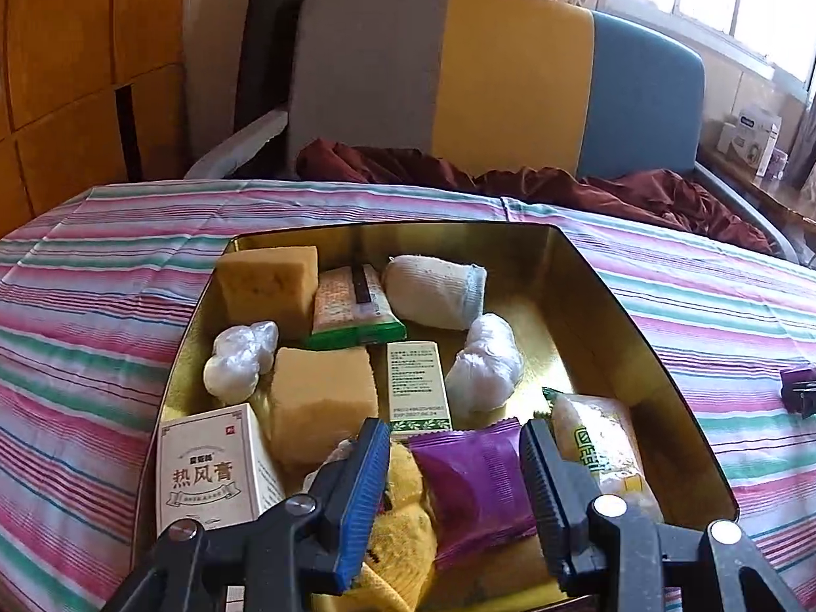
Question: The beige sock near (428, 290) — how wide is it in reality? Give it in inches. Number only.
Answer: 1.9

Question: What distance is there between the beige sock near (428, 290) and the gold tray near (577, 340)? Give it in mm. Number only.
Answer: 122

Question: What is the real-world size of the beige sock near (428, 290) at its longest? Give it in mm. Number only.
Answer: 69

